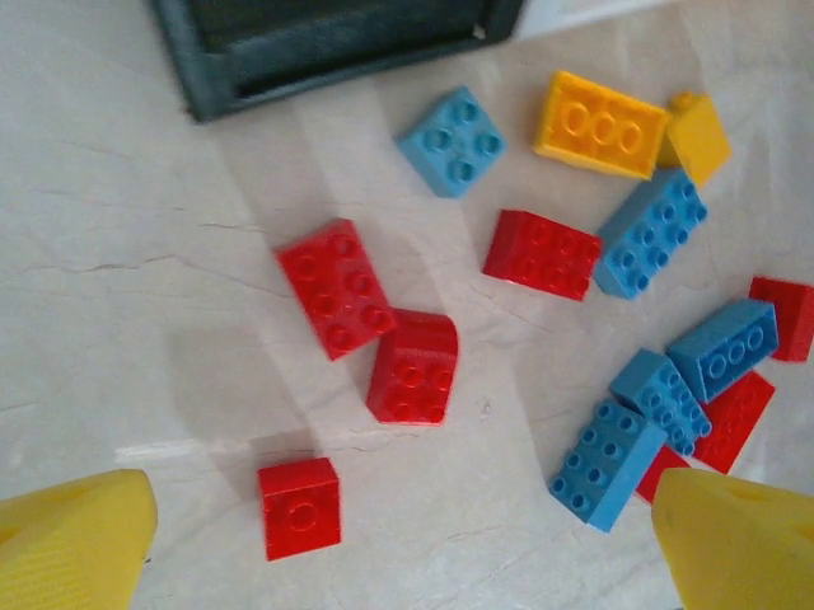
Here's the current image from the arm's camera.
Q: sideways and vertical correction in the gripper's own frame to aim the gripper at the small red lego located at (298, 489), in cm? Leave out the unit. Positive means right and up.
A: [-4.1, -8.1]
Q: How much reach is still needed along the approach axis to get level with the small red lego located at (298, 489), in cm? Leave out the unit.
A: 7.9
